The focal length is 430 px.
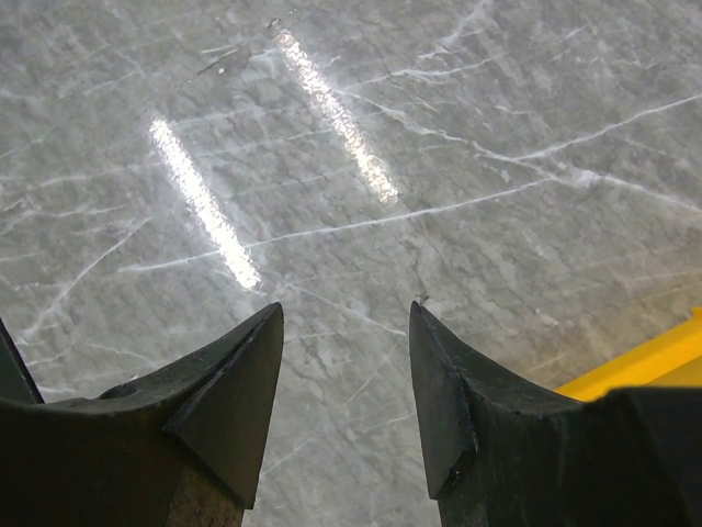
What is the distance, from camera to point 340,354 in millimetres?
313

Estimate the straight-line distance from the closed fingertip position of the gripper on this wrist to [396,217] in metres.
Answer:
0.18

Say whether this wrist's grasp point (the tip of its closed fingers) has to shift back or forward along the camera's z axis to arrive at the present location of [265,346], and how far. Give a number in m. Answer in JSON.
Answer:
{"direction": "back", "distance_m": 0.027}

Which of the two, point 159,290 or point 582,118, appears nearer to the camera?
point 582,118

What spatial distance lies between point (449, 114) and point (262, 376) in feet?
0.84

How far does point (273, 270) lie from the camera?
32.1 centimetres

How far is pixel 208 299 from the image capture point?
0.33 metres

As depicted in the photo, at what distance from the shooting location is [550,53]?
31.1 centimetres

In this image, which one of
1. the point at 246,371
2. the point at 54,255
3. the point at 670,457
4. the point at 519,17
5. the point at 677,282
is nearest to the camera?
the point at 670,457

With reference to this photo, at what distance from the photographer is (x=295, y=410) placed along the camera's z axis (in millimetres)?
313

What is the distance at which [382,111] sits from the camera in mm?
320

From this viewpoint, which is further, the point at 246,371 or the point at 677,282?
the point at 677,282

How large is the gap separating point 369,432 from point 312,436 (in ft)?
0.14

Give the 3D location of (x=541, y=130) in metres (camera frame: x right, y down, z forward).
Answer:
(0.131, -0.094, 0.309)

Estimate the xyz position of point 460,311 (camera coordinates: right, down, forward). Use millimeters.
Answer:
(71, 35, 306)

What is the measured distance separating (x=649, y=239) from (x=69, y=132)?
17.62 inches

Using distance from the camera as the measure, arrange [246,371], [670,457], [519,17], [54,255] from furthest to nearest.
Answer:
[54,255] → [519,17] → [246,371] → [670,457]

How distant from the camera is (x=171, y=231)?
331 millimetres

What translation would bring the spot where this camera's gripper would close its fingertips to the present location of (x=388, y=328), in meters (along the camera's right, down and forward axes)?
(0.026, 0.030, 0.161)

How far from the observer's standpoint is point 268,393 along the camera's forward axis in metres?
0.13

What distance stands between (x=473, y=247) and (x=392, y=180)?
2.99 inches

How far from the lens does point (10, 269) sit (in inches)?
13.47

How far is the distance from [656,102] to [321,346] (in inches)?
11.61

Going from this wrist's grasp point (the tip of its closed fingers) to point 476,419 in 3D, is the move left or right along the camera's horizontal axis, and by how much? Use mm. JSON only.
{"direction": "right", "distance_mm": 22}

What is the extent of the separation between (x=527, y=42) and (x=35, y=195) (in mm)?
400

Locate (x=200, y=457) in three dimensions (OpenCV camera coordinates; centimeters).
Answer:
(-2.8, 3.4, 7.4)

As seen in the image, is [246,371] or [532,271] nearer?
[246,371]
